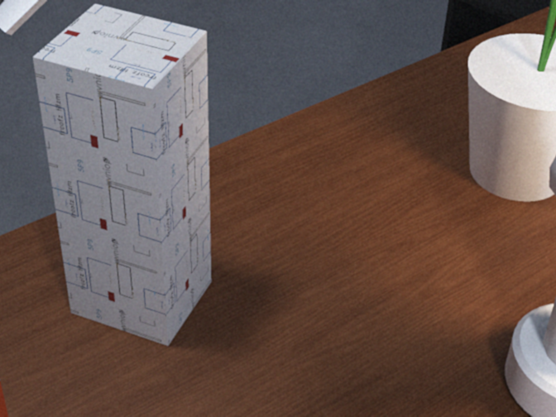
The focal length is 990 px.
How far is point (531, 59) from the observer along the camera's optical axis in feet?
2.515

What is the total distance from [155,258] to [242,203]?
0.175m

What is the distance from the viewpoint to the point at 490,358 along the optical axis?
26.05 inches

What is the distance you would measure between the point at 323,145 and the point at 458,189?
0.120 metres

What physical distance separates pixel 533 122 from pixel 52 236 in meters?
0.364

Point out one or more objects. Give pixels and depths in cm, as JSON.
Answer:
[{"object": "box", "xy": [129, 167], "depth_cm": 57.3}]

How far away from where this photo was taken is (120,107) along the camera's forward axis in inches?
21.55

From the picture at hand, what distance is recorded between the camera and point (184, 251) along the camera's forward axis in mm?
642

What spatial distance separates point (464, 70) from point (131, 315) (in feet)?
1.439

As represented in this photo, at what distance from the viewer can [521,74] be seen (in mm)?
750

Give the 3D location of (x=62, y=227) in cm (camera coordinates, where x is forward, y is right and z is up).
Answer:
(63.0, -13.6, -1.2)

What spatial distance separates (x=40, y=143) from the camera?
233.1 centimetres

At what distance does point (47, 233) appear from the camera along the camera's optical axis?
743 millimetres

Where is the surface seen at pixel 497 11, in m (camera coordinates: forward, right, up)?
(1.403, 0.311, 0.279)

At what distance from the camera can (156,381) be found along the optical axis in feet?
2.096
